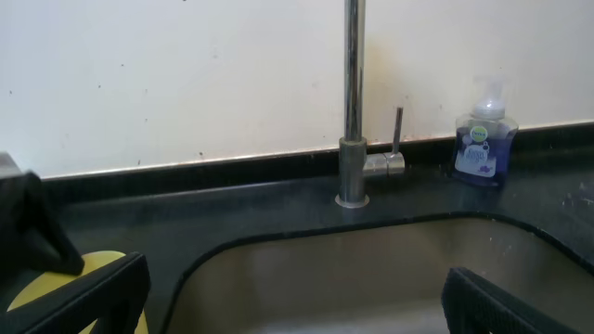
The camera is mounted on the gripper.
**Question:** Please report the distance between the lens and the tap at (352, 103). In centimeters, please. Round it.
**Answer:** 45 centimeters

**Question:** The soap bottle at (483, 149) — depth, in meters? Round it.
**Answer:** 0.53 meters

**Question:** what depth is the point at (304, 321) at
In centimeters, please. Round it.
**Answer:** 37 centimeters

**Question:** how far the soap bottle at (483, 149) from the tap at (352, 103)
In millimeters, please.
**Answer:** 263 millimeters

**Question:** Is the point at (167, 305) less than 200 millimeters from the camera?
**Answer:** no

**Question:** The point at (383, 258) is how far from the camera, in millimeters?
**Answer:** 447 millimeters

